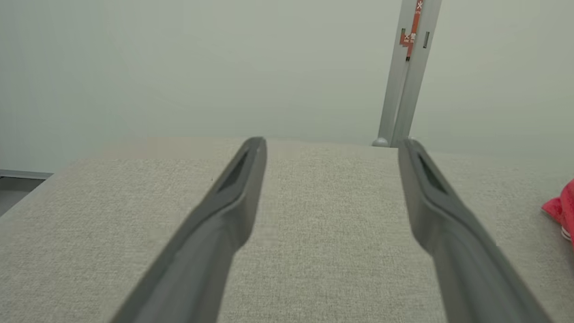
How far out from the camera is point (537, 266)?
0.279 meters

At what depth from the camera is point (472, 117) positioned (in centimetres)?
74.6

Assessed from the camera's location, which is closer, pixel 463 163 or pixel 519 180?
pixel 519 180

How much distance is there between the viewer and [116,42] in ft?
2.335

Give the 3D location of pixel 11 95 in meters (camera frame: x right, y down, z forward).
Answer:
(-0.627, -0.153, 0.789)

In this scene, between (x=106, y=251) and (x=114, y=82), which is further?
(x=114, y=82)

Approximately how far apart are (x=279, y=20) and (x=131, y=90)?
369 mm

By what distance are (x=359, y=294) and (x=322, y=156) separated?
0.215 metres

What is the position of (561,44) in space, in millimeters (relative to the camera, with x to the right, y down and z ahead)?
(603, -255, 644)

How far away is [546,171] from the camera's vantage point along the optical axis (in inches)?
17.18

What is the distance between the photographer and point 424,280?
0.877ft

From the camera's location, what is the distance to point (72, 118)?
0.810m

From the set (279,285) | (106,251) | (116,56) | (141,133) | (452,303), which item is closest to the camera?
(452,303)

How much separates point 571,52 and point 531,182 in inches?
19.07

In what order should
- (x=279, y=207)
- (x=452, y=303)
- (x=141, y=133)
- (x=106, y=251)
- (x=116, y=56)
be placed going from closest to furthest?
(x=452, y=303), (x=106, y=251), (x=279, y=207), (x=116, y=56), (x=141, y=133)

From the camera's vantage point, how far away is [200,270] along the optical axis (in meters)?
0.069

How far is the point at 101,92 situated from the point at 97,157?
403 millimetres

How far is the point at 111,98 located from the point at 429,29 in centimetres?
72.2

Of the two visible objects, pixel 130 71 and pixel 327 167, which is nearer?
pixel 327 167

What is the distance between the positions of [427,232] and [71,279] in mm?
286

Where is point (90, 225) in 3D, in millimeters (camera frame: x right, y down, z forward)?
(-179, 58, 324)

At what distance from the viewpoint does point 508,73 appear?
686 millimetres

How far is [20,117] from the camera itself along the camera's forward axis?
0.816m
